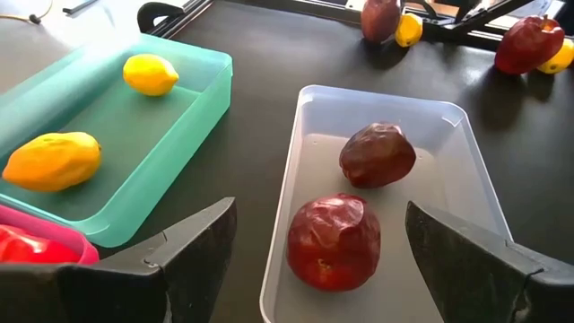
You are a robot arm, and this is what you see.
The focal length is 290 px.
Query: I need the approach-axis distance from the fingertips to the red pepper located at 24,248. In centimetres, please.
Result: About 6.2 centimetres along the axis.
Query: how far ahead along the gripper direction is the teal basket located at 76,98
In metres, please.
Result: It's 0.272 metres.
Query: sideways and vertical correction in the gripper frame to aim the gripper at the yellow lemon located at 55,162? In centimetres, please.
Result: Move the gripper 22.7 centimetres left and 3.3 centimetres down.
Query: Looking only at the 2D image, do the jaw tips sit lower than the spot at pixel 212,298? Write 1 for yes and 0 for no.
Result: 0.
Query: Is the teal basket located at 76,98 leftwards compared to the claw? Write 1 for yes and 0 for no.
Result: 1
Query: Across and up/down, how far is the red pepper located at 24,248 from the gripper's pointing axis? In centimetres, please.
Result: In gripper coordinates, pointing the fingers straight at the red pepper located at 24,248 calls for a shift of 18.4 centimetres left and 6.0 centimetres down.
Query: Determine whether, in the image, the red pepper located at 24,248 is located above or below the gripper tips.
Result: In the image, the red pepper located at 24,248 is below the gripper tips.
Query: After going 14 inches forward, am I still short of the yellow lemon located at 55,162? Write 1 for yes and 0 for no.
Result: 0
